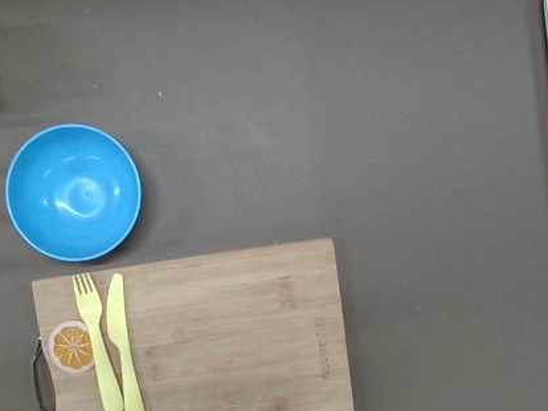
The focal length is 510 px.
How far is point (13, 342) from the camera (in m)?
0.575
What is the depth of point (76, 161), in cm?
53.8
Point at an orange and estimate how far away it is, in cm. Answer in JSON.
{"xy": [69, 345], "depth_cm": 55.7}
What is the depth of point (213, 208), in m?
0.563
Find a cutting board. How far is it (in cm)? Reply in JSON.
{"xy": [237, 332], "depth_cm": 56.0}
